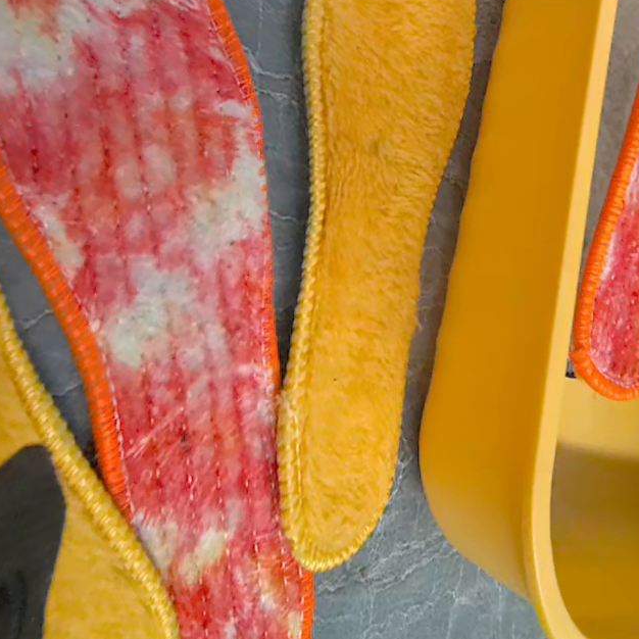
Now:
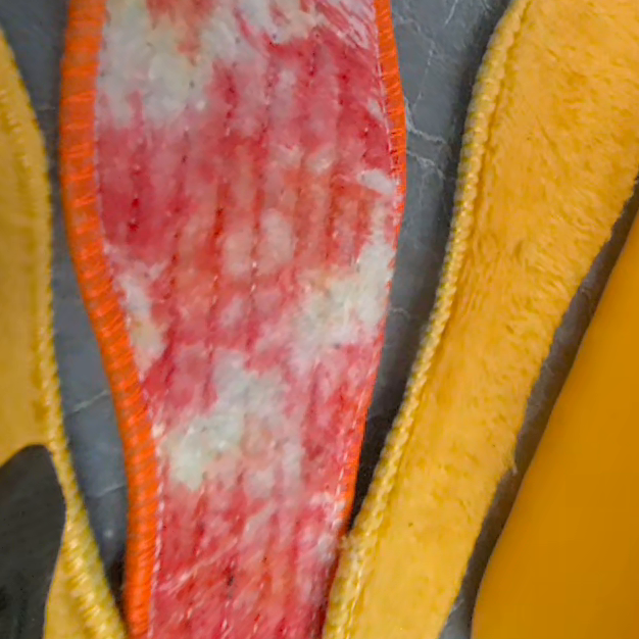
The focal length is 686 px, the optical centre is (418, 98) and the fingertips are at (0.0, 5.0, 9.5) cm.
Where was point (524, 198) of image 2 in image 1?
[367, 105]
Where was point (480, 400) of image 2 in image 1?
[372, 273]
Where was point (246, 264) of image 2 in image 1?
[138, 188]
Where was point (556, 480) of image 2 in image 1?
[459, 338]
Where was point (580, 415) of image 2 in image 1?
[463, 271]
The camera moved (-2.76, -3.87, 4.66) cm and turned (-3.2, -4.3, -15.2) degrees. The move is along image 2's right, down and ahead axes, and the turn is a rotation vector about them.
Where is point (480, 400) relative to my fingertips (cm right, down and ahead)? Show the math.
Match in image 1: (372, 273)
Lens distortion: small
Corrected for the turn = (372, 273) rotated by (3.2, 4.3, 15.2) degrees = (385, 221)
Shift in y = 221 - 400 = -179 px
Pixels from centre = 221 - 98 = 123 px
Depth = (focal length * move down - pixels from centre * move ahead) / shift = (686 * (-3.87) - 123 * 4.66) / (-179) = (-2654.82 - 573.18) / (-179) = -3228 / (-179) = 18.0 cm
Right of the camera ~ 1.6 cm
Down from the camera ~ 7.4 cm
From the fingertips = (right, down, depth) - fingertips = (1.6, 7.4, 18.0) - (0.0, 5.0, 9.5) = (1.6, 2.4, 8.5) cm
Between the fingers? no
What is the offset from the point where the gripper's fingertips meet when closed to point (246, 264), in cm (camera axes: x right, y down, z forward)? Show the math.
Match in image 1: (138, 188)
Lens distortion: small
Corrected for the turn = (138, 188) rotated by (3.2, 4.3, 15.2) degrees = (188, 80)
Shift in y = 80 - 264 = -184 px
Pixels from centre = 80 - 98 = -18 px
Depth = (focal length * move down - pixels from centre * move ahead) / shift = (686 * (-3.87) - (-18) * 4.66) / (-184) = (-2654.82 - (-83.88)) / (-184) = -2570.94 / (-184) = 14.0 cm
Right of the camera ~ -3.5 cm
Down from the camera ~ 3.2 cm
From the fingertips = (right, down, depth) - fingertips = (-3.5, 3.2, 14.0) - (0.0, 5.0, 9.5) = (-3.5, -1.8, 4.5) cm
Between the fingers? no
